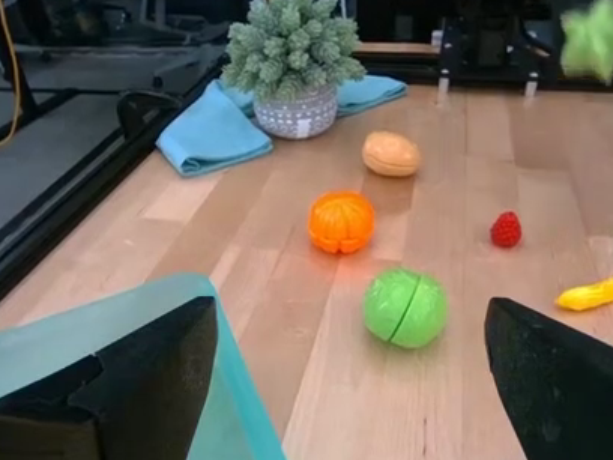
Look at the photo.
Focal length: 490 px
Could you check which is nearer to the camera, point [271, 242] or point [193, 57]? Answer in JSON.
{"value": "point [271, 242]"}

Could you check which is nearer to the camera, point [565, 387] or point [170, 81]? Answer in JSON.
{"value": "point [565, 387]"}

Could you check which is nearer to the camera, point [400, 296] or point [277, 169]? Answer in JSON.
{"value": "point [400, 296]"}

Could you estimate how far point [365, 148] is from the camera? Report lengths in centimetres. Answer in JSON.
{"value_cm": 46.1}

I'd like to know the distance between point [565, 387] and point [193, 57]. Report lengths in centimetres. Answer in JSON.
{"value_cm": 340.9}

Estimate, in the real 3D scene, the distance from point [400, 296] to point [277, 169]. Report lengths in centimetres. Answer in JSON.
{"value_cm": 24.4}

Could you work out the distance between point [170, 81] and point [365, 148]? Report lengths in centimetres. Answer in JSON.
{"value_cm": 280.9}

